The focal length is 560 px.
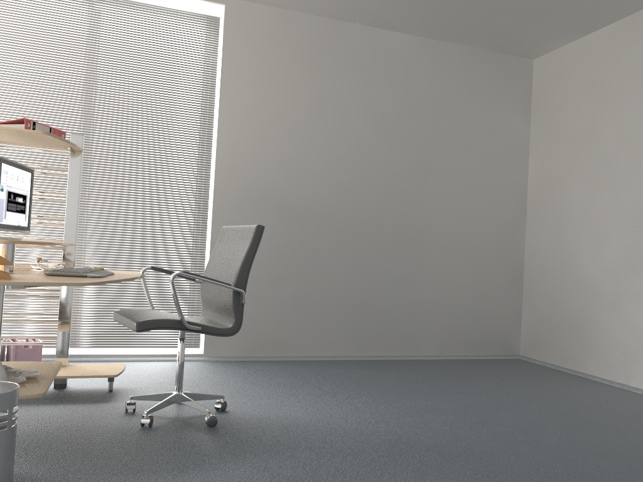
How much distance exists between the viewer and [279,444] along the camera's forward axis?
2.62m

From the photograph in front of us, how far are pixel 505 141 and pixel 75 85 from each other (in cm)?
390

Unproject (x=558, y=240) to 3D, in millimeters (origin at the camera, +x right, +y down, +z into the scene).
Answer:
(2180, -9, 5121)

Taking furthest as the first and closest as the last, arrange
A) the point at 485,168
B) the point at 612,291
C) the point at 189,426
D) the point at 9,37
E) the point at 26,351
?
1. the point at 485,168
2. the point at 612,291
3. the point at 9,37
4. the point at 26,351
5. the point at 189,426

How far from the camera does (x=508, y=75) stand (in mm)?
5506

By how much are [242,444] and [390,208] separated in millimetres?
2941

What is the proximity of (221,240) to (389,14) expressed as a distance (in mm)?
2674

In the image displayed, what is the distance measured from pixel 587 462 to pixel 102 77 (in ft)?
13.6

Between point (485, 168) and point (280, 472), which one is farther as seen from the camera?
point (485, 168)

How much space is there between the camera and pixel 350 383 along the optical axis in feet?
13.1

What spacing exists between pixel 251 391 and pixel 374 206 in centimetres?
213

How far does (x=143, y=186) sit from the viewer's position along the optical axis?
444 centimetres

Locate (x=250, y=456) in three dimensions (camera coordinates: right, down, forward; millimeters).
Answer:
(-312, 946, 2442)

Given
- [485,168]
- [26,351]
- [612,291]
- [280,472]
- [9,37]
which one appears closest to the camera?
[280,472]

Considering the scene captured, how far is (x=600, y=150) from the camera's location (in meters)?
4.72

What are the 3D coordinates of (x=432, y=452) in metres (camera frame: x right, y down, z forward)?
(0.53, 1.00, 2.63)

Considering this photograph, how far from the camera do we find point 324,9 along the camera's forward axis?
4733mm

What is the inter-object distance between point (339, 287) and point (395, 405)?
1613 mm

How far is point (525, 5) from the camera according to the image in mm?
4460

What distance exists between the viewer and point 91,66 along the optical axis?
14.2 ft

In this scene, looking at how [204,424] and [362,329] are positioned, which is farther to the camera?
[362,329]

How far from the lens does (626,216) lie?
4429mm

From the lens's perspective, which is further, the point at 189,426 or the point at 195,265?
the point at 195,265
